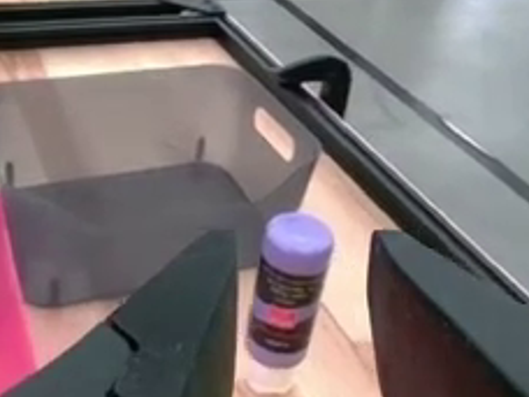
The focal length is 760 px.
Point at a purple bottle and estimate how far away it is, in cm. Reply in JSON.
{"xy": [298, 235], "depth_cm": 35.7}
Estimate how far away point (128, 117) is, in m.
0.545
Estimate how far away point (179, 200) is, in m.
0.541
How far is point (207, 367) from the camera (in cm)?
7.7
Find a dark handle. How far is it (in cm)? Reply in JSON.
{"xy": [319, 68], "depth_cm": 69.7}
